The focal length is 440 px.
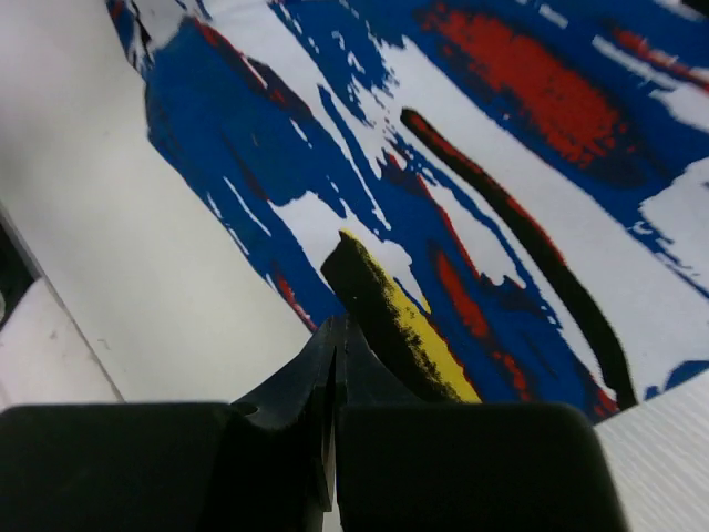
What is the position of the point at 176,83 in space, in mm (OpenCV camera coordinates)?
(-122, -126, 294)

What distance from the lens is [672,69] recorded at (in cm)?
17.0

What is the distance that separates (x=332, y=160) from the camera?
23.6 centimetres

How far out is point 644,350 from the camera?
6.76 inches

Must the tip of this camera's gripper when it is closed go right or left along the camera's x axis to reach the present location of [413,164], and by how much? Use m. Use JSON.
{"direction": "right", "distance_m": 0.033}

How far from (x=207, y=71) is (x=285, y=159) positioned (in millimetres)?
92

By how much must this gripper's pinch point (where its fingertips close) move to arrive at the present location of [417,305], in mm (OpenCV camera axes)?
(34, -2, 61)

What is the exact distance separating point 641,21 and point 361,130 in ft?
0.42

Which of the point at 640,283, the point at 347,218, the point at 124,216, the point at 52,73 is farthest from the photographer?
the point at 52,73

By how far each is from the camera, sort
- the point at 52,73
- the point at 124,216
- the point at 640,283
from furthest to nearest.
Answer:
the point at 52,73 > the point at 124,216 > the point at 640,283

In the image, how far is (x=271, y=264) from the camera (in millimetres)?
248

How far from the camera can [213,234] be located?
26.9 cm

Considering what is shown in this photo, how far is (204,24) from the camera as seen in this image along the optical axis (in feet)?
0.94

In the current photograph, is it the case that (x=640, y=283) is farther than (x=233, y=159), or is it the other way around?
(x=233, y=159)

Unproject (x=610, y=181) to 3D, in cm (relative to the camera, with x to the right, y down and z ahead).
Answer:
(10.5, -3.6, 17.9)

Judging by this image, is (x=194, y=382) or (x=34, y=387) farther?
(x=34, y=387)

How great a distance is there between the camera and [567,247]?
18.4 cm

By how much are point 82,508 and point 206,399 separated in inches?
9.76

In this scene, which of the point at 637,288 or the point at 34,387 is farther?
the point at 34,387

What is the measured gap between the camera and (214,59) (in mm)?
281

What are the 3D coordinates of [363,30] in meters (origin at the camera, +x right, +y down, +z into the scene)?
(0.004, -0.127, 0.231)

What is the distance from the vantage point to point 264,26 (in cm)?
26.4

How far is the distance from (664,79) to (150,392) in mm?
315

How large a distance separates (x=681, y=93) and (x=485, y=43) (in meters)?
0.08

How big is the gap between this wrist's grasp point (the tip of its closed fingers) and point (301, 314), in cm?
9.1

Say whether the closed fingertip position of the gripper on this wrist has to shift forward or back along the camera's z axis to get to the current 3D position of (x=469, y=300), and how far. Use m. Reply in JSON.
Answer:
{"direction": "forward", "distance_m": 0.050}

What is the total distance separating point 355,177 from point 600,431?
6.33 inches
